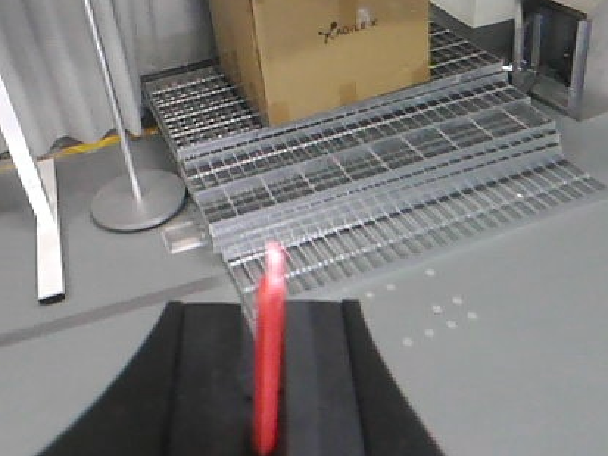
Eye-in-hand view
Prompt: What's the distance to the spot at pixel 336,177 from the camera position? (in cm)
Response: approx. 181.9 cm

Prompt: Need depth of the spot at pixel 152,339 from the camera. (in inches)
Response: approx. 4.3 in

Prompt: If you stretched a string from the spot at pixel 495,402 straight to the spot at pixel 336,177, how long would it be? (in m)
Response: approx. 0.665 m

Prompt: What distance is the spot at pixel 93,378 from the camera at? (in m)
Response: approx. 1.519 m

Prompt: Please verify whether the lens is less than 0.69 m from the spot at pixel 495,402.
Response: no

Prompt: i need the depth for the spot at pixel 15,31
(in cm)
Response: approx. 202.5 cm

